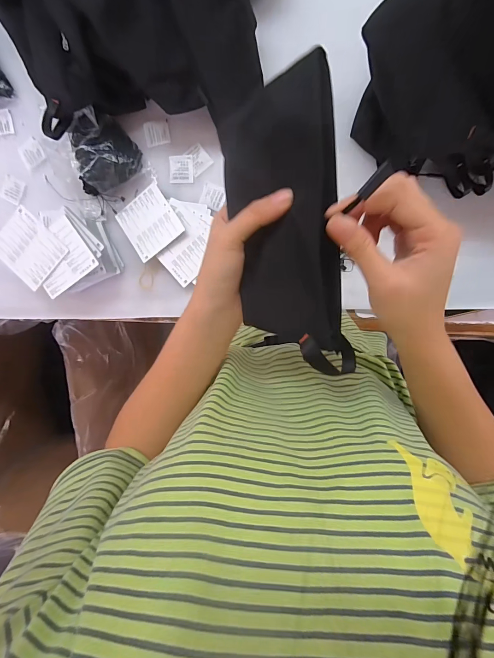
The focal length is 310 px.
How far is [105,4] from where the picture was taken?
36.2cm

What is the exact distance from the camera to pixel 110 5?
364 millimetres

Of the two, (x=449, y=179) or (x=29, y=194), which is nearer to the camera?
(x=449, y=179)

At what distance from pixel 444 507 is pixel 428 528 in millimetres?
20

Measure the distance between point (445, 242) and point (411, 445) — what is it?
0.464 ft

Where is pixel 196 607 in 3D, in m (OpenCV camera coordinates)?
(-0.025, 0.137, 0.159)

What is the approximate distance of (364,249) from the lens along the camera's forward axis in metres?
0.201

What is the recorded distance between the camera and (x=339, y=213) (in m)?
0.197

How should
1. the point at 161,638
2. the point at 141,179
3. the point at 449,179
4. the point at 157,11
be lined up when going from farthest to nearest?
the point at 141,179 > the point at 449,179 > the point at 157,11 > the point at 161,638

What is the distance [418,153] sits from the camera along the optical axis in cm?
40.2

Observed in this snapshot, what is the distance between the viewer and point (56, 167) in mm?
530

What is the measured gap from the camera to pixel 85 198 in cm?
53.8

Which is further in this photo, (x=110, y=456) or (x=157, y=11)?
(x=157, y=11)

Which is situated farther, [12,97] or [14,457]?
[14,457]

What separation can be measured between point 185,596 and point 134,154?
1.841 ft

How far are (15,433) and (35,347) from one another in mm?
316

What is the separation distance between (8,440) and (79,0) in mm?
1296

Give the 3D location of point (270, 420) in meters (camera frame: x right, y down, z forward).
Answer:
(0.019, 0.074, 0.255)

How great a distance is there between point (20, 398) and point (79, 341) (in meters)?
0.623

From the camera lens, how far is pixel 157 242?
518mm

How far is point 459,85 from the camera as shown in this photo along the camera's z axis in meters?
0.339

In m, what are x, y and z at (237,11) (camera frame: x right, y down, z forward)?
(-0.011, -0.406, 0.394)

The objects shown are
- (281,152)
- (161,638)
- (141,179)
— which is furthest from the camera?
(141,179)
